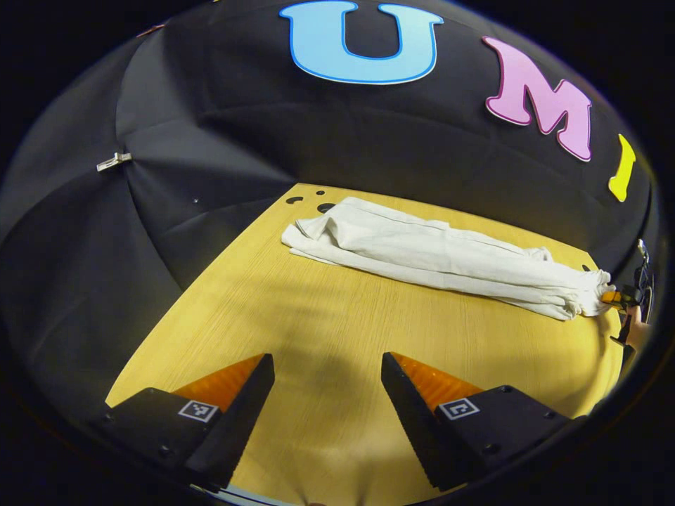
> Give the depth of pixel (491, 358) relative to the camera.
23.9 centimetres
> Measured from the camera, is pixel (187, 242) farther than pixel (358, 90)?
yes
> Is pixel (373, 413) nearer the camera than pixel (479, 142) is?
yes
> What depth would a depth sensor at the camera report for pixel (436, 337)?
27.6 centimetres
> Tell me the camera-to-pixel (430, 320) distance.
29.9 centimetres
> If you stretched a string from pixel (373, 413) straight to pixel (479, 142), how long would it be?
57.5 centimetres
